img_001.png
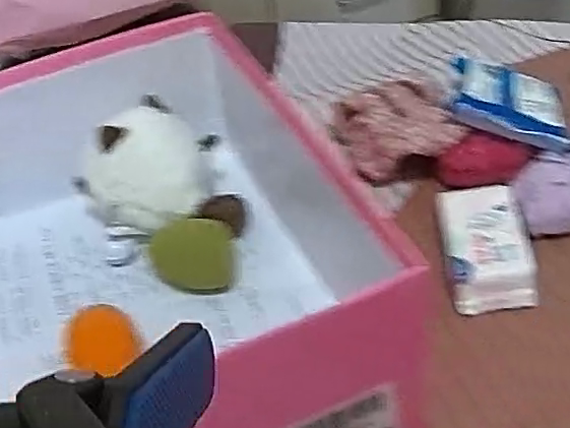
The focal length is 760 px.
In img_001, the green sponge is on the left.
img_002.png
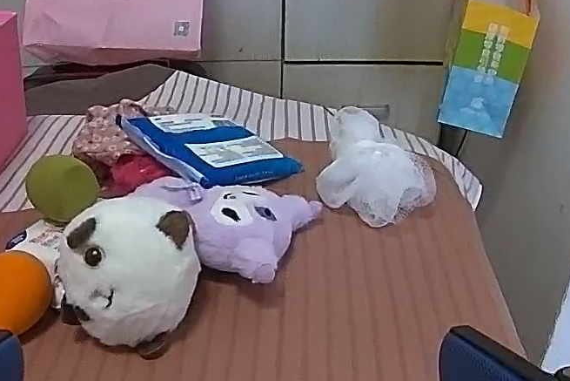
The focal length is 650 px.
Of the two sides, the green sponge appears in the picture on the left.
